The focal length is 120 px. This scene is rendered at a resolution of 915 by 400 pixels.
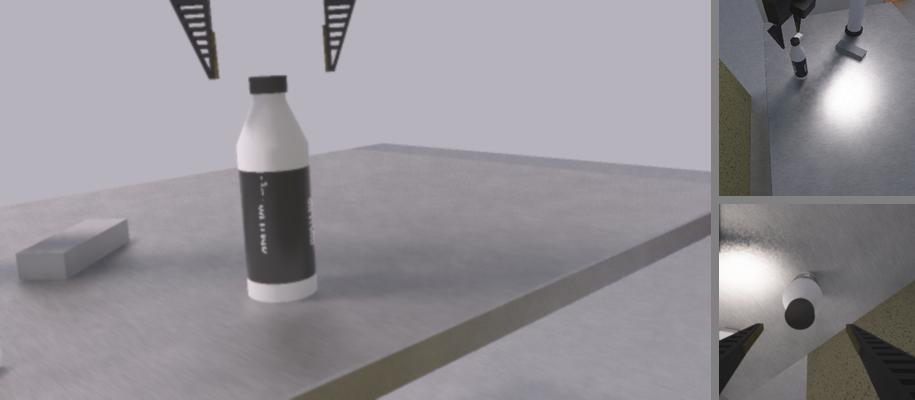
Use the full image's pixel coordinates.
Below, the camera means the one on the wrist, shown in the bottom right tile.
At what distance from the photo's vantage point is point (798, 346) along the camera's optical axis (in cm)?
34.3

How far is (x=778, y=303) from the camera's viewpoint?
0.302 meters

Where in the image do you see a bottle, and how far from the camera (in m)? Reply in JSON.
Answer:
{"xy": [802, 307], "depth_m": 0.120}

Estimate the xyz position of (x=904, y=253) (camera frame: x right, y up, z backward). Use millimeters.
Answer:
(192, 108, -282)

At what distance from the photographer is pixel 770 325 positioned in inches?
12.59

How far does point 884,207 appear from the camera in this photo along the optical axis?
250mm

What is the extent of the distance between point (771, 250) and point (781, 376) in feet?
4.369

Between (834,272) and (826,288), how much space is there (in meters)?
0.040

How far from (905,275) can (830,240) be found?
19.0cm

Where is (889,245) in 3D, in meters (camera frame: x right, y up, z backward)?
(0.156, 0.124, -0.275)

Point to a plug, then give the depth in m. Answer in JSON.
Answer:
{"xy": [725, 333], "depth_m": 0.301}

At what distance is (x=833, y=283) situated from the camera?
294 millimetres

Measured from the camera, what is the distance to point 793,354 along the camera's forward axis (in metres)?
0.351

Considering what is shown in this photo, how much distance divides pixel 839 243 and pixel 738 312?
29.4 centimetres

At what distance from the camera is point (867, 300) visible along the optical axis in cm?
31.3

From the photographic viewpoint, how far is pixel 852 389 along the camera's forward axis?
0.589 metres
